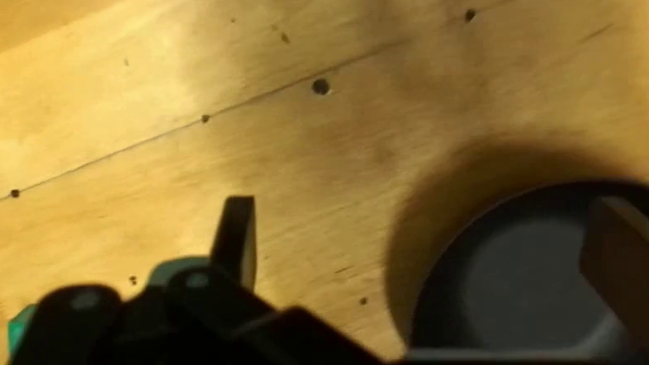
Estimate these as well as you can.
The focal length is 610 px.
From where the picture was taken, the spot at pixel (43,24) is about 0.373 m away.
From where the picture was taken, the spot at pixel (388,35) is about 0.364 m away.
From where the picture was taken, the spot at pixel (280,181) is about 0.384 m away.
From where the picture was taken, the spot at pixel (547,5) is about 0.357 m away.
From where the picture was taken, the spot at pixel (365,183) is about 0.381 m away.
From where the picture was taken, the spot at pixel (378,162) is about 0.378 m away.
